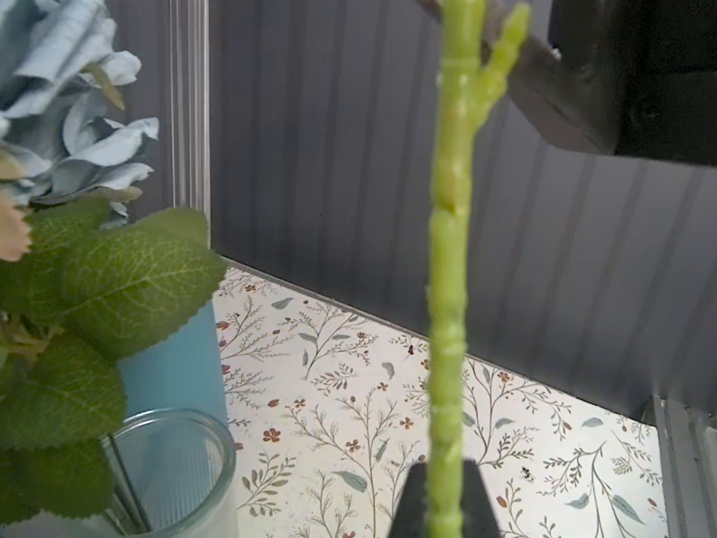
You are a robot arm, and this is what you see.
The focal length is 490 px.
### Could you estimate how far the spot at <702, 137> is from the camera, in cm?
Maybe 10 centimetres.

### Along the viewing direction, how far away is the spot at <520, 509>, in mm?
It's about 464 millimetres away.

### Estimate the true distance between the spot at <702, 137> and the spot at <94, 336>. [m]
Estimated: 0.17 metres.

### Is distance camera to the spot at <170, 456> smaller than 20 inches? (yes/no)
Yes.

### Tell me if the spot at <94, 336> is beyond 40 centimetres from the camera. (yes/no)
No.

